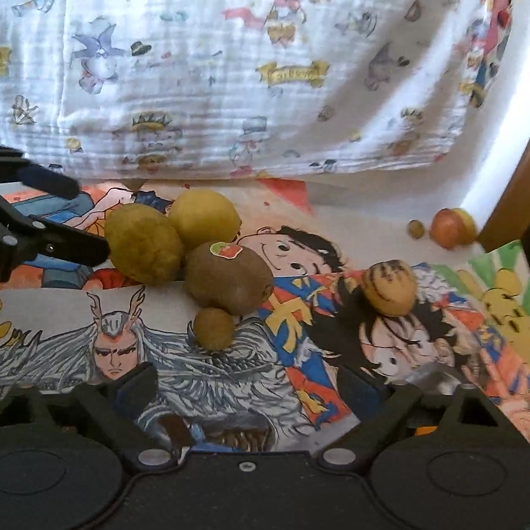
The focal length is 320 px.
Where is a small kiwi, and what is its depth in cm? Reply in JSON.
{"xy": [228, 276], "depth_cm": 20.3}
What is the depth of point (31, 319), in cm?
17.7
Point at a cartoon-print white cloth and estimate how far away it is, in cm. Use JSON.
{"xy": [167, 88], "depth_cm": 23.3}
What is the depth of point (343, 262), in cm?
32.4
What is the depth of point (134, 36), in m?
0.189
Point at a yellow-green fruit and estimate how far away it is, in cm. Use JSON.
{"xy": [146, 248], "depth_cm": 20.6}
